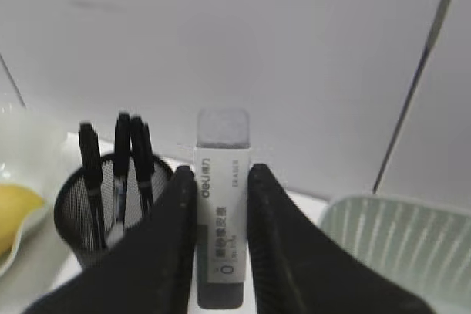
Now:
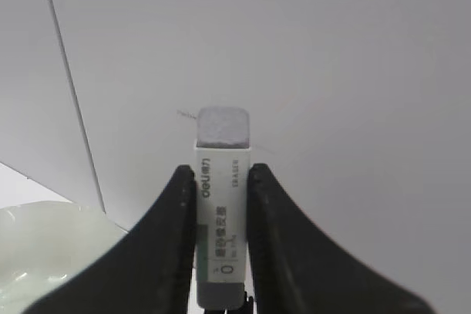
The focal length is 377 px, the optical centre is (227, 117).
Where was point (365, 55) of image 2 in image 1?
out of view
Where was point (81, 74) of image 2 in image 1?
out of view
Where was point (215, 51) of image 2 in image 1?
out of view
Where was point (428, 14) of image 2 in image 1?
out of view
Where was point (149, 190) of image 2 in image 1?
[64, 79]
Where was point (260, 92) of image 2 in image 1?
out of view
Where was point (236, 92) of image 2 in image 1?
out of view
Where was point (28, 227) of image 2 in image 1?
out of view
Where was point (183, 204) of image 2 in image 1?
on the gripper
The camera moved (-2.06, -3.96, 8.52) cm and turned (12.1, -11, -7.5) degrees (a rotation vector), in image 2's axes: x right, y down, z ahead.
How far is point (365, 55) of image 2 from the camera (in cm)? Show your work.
Match in image 1: out of view, so can't triangulate
Depth ≈ 20.0 cm
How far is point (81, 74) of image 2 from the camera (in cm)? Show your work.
Match in image 1: out of view, so can't triangulate
Depth ≈ 35.7 cm
